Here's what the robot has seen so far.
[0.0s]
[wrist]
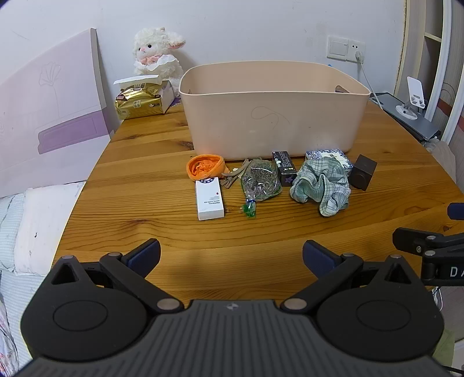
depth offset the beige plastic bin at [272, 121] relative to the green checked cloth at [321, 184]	4.0 cm.
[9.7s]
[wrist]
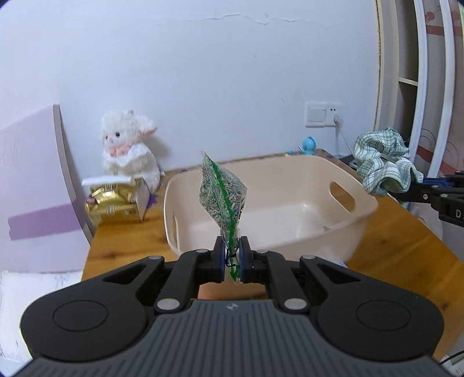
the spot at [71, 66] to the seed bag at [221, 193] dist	63.0 cm.
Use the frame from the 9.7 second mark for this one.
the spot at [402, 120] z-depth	75.1 cm.
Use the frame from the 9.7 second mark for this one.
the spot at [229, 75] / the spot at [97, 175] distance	50.3 cm.
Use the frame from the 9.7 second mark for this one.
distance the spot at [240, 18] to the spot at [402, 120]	83.9 cm.
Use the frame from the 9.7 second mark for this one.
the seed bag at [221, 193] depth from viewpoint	13.2 cm.
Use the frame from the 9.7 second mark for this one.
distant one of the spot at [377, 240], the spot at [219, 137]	The spot at [219, 137].
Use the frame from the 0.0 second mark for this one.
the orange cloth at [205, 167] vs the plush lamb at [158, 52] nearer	The orange cloth.
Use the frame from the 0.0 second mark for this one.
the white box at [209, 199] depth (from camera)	26.2 cm.
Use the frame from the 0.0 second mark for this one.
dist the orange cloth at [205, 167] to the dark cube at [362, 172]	22.3 cm.
